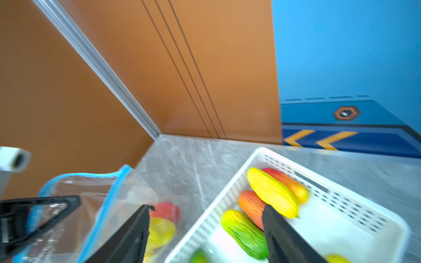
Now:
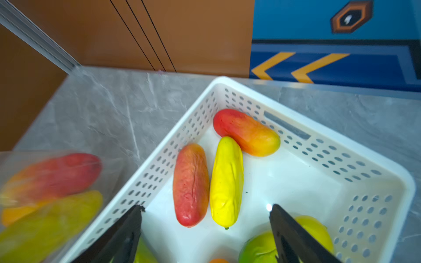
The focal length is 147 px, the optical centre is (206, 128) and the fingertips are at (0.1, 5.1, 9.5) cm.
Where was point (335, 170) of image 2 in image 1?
[359, 220]
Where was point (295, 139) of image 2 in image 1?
[321, 193]
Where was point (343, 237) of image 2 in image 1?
out of view
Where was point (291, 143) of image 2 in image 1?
[319, 196]
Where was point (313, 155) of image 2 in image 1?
[337, 206]
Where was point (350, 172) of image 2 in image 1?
[369, 221]
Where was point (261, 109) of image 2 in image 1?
[292, 170]
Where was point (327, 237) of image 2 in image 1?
out of view
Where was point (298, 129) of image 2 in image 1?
[321, 185]
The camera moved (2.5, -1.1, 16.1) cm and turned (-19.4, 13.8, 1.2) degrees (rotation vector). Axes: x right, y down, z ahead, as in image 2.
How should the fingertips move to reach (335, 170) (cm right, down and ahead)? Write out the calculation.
Match in image 1: (359, 220)
Lens distortion: small
Corrected for the turn = (359, 220) rotated by (19.4, -13.8, -1.2) degrees = (288, 150)
Shift in x = 288 - 335 = -47 px
Pixels from centre = 288 - 206 = 82 px
Depth = (focal length × move right - pixels from centre × move ahead) / shift = (147 × 2.5 - 82 × 16.1) / (-47) = (367.5 - 1320.2) / (-47) = -952.7 / (-47) = 20.3 cm
Right of the camera ≈ 17.9 cm
Down from the camera ≈ 5.4 cm
Offset = (right, down, depth) - fingertips = (17.9, 5.4, 20.3) - (0.1, 5.1, 9.5) = (17.8, 0.3, 10.8) cm
Would closing now pinch that exact spot? no
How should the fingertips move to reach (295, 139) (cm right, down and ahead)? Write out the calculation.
Match in image 1: (321, 193)
Lens distortion: small
Corrected for the turn = (321, 193) rotated by (19.4, -13.8, -1.2) degrees = (267, 133)
Shift in x = 267 - 295 = -28 px
Pixels from centre = 267 - 206 = 61 px
Depth = (focal length × move right - pixels from centre × move ahead) / shift = (147 × 2.5 - 61 × 16.1) / (-28) = (367.5 - 982.1) / (-28) = -614.6 / (-28) = 21.9 cm
Right of the camera = (x - centre x) × depth / focal length = (295 - 206) × 21.9 / 147 = 13.3 cm
Down from the camera = (y - centre y) × depth / focal length = (139 - 128) × 21.9 / 147 = 1.6 cm
Offset = (right, down, depth) - fingertips = (13.3, 1.6, 21.9) - (0.1, 5.1, 9.5) = (13.2, -3.5, 12.4) cm
Would closing now pinch that exact spot? no
